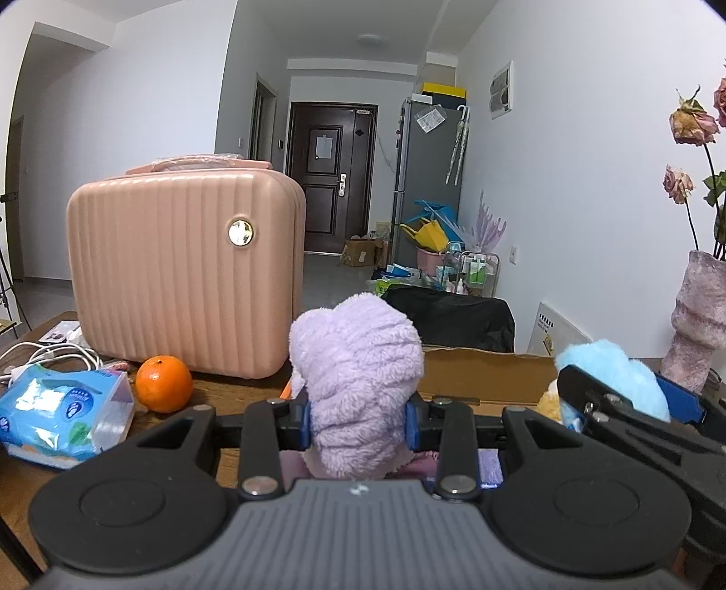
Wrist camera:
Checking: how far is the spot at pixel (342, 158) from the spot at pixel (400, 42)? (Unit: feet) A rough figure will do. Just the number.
6
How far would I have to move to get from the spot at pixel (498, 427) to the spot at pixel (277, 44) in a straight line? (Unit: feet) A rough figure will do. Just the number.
14
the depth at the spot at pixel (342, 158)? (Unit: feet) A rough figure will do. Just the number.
14
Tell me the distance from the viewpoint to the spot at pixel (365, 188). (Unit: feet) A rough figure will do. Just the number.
14
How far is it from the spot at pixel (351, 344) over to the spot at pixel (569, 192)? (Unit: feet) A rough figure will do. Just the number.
5
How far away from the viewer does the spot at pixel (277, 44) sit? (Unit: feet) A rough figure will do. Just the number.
10
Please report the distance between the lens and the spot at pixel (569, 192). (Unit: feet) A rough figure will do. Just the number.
4
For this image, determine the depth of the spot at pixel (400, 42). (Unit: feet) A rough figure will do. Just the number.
10
